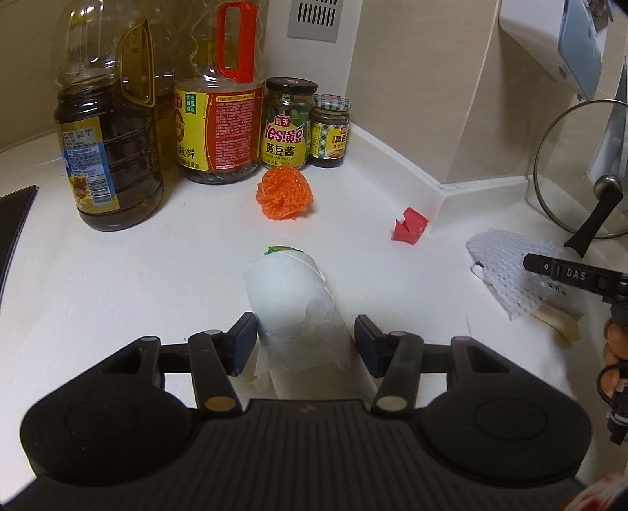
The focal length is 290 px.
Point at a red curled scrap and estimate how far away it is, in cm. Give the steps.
Pixel: (410, 228)
Edge pixels: (399, 241), (419, 212)
Size in the image = √((419 − 399)² + (241 − 212)²) = 35 px
Real size ≈ 3.8 cm
Distance = focal length × real size / size in the image = 290 × 3.8 / 35 = 31.5 cm
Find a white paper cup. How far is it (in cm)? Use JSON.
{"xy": [290, 290], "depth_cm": 16.2}
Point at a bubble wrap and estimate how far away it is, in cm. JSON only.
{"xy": [502, 259], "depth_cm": 29.0}
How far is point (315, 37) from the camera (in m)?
0.339
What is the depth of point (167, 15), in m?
0.236
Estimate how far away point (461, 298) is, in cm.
26.3
